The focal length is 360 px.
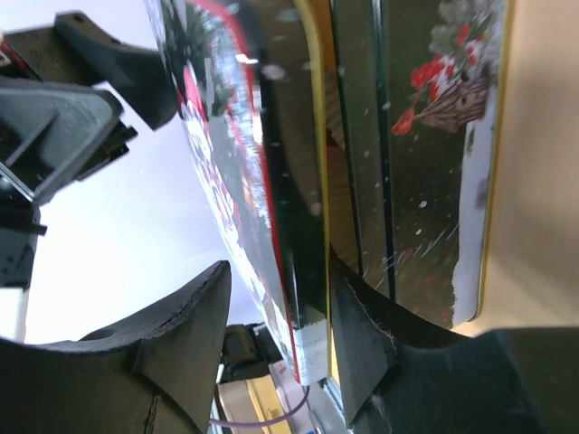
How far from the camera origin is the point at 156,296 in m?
0.825

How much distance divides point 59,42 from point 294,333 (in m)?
0.265

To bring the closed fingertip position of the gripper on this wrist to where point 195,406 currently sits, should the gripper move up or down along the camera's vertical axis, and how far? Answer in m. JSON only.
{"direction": "down", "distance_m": 0.031}

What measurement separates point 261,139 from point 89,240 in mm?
734

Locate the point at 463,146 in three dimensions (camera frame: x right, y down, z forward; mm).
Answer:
(54, -23, 111)

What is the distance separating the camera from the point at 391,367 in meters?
0.056

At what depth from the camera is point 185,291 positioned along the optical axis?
10.5 cm

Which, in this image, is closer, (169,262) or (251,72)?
(251,72)

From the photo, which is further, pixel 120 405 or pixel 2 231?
pixel 2 231

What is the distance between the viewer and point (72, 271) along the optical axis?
720 millimetres

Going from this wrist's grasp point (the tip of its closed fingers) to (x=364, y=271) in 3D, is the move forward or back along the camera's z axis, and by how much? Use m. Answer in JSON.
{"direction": "back", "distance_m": 0.031}

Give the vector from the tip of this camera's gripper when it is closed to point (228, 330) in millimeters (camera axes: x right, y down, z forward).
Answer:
(-98, 163, 437)

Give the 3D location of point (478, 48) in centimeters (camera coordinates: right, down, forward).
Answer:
(5.2, -4.7, 9.7)

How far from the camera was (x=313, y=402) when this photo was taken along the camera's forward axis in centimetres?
75.4

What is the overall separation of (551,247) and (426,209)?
0.131 ft

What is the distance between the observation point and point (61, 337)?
0.778 metres

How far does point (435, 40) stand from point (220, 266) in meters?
0.098

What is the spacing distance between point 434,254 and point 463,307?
0.124 ft

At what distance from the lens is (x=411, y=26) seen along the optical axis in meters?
0.087

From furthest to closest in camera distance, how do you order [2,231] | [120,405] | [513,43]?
1. [2,231]
2. [513,43]
3. [120,405]

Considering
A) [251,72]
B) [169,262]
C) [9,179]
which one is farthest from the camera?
[169,262]

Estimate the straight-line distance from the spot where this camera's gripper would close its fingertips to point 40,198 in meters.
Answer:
0.151

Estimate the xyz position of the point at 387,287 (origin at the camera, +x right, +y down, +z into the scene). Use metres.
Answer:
(0.034, 0.024, 0.125)

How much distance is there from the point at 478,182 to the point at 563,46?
4.4 centimetres

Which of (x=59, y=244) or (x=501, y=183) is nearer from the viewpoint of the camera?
(x=501, y=183)

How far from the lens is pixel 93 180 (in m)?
0.654

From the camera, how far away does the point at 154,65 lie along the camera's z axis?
9.45 inches
